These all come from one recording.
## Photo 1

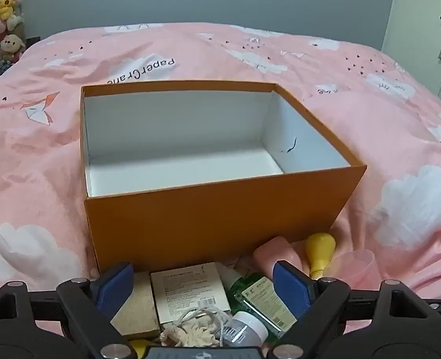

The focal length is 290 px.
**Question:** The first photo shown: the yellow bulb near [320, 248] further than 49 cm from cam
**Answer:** No

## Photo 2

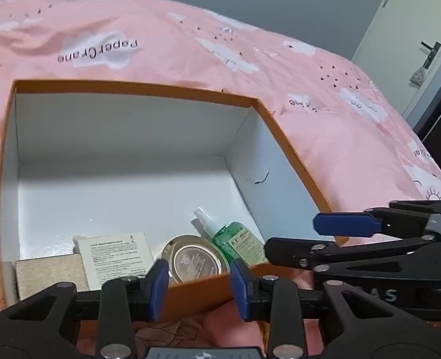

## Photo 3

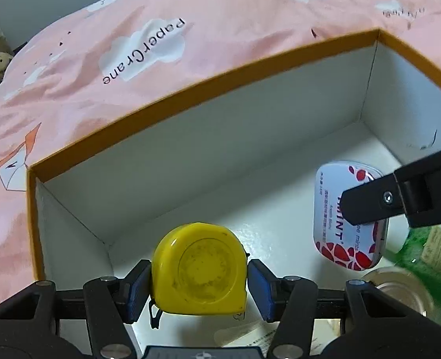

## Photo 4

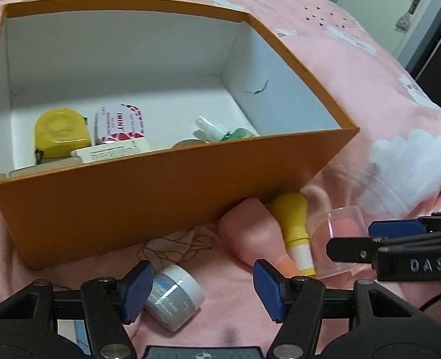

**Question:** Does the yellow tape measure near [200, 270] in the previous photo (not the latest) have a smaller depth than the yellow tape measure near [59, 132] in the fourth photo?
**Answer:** Yes

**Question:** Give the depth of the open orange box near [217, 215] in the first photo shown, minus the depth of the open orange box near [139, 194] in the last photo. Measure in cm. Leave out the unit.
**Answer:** 8.7

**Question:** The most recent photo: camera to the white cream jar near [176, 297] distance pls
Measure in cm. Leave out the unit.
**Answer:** 18.3

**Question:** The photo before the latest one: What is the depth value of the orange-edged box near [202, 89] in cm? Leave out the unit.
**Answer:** 17.6

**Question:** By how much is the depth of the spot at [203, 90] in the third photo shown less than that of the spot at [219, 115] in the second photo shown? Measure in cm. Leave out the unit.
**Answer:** 19.2

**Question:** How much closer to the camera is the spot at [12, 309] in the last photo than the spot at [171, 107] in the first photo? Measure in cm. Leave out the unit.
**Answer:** 33.2

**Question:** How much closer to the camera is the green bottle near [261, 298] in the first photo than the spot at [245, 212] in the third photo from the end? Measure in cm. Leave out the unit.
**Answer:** 11.9

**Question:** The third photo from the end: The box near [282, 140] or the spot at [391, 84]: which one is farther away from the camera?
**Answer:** spot at [391, 84]

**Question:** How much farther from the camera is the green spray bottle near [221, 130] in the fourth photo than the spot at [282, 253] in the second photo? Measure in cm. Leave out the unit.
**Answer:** 13.1

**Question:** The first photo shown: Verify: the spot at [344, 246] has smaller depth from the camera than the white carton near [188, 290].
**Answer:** No

